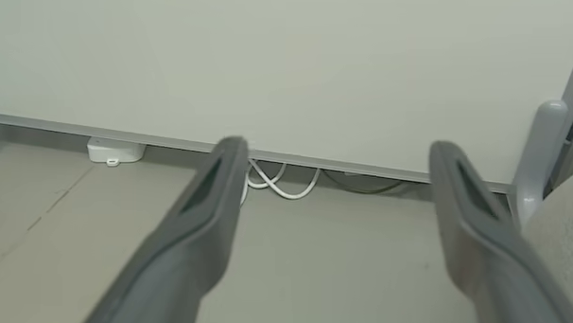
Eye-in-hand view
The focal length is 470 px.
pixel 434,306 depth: 63.6 centimeters
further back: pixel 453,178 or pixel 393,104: pixel 393,104
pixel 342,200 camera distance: 79.8 centimeters
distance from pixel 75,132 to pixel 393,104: 55.8 centimeters
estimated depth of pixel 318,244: 72.4 centimeters
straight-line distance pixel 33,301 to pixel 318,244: 39.3 centimeters
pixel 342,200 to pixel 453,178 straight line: 71.9 centimeters
